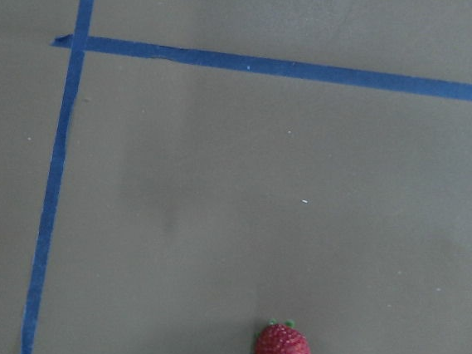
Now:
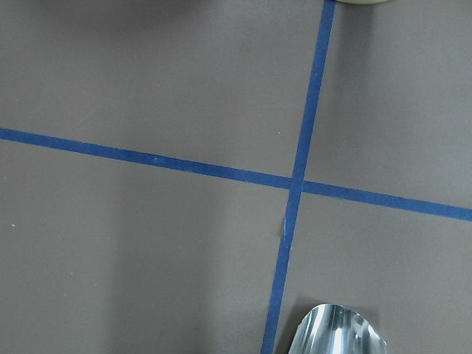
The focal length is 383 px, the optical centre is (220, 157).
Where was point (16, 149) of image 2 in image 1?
[305, 90]
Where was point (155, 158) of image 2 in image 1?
out of view
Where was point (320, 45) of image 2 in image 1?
out of view
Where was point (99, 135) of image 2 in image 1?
[436, 64]
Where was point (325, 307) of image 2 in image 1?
out of view
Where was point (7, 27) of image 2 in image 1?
out of view
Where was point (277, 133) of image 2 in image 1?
out of view
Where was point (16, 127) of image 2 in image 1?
[305, 58]
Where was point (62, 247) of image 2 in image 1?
[380, 232]
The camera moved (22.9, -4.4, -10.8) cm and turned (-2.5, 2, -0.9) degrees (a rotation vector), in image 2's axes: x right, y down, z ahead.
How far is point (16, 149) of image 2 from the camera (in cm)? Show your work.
In image 1: (305, 90)
Lens distortion: small
Without the rotation = (305, 90) rotated by (2.5, -2, 0.9) degrees = (293, 74)
Disparity in x = 293 − 16 = 277 px
Pixels from centre = 293 − 220 = 73 px
Depth = (focal length × move right − pixels from centre × move ahead) ÷ disparity = (383 × 22.9 − 73 × (-10.8)) ÷ 277 = (8770.7 − (-788.4)) ÷ 277 = 9559.1 ÷ 277 = 34.5 cm
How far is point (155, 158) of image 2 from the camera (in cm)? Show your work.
In image 1: out of view, so can't triangulate
Depth ≈ 33.6 cm
